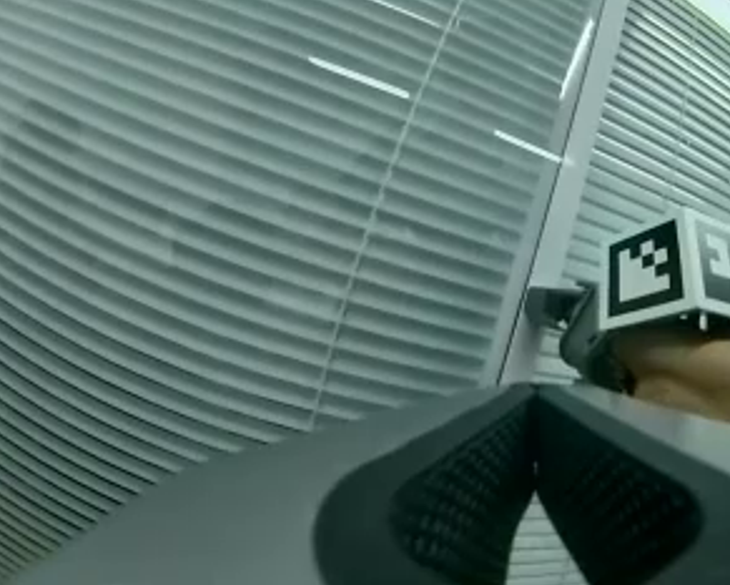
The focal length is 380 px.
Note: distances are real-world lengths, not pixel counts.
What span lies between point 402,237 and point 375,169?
0.07 metres

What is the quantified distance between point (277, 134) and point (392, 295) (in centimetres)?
18.6

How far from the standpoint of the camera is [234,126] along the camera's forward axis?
36.1cm

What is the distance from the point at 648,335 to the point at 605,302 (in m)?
0.03

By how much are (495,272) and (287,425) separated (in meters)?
0.25

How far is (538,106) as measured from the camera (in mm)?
344

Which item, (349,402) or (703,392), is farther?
(349,402)

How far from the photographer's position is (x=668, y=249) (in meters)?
0.15

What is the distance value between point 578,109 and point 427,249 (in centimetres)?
22.0

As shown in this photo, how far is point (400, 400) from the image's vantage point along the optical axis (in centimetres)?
38.8

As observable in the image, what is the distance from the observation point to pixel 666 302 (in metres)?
0.15

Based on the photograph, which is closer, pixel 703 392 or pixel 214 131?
pixel 703 392

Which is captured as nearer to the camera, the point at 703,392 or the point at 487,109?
the point at 703,392

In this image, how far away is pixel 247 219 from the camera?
0.37 metres

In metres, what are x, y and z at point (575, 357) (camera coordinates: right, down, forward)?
(0.125, 0.046, 0.212)

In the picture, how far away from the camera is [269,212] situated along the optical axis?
37.0 cm

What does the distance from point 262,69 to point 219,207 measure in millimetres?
136

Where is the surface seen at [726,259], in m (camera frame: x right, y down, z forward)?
(0.186, -0.008, 0.139)

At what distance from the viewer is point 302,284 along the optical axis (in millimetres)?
378

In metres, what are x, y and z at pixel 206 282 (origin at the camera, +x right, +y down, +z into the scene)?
(-0.147, -0.006, 0.380)

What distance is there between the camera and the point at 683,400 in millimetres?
143
